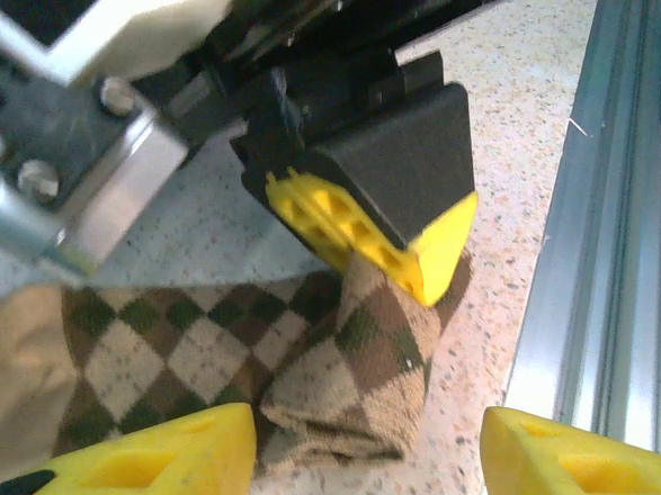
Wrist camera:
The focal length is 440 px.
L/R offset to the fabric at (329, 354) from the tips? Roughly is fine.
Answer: Left by 11 mm.
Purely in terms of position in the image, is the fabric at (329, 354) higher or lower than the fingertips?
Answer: Higher.
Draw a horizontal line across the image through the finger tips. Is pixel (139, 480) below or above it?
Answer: Below.
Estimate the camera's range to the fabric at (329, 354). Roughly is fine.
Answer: 124 mm.
